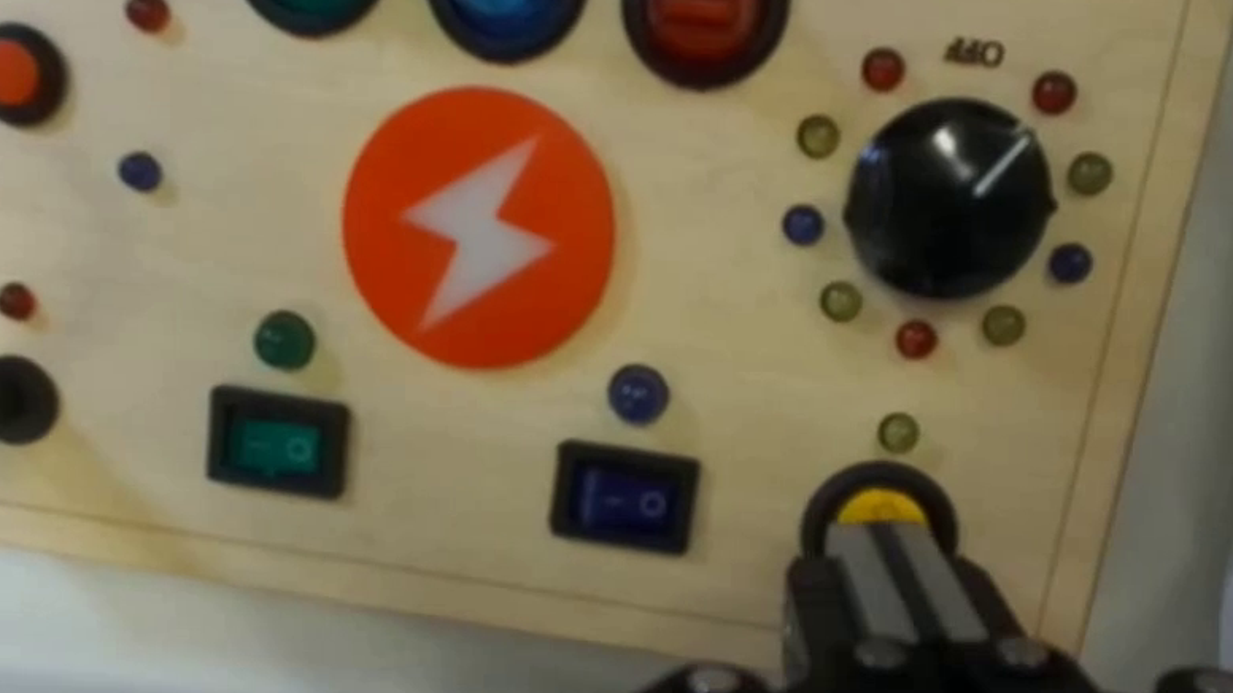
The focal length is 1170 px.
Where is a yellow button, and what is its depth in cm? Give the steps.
Pixel: (882, 503)
Edges: (841, 505), (920, 507)
Span in pixels = √((920 - 841)² + (507 - 505)²) = 79 px
Physical span ≈ 1.1 cm
Depth = focal length × physical span / span in pixels = 1170 × 1.1 / 79 = 16.3 cm
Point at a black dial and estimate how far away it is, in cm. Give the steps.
Pixel: (952, 185)
Edges: (904, 289), (995, 107)
Span in pixels = √((995 - 904)² + (289 - 107)²) = 203 px
Physical span ≈ 2.6 cm
Depth = focal length × physical span / span in pixels = 1170 × 2.6 / 203 = 15.0 cm
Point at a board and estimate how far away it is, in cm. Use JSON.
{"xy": [267, 121], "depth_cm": 16.7}
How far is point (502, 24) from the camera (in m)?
0.16
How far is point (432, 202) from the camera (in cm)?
16.6
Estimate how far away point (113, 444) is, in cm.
18.1
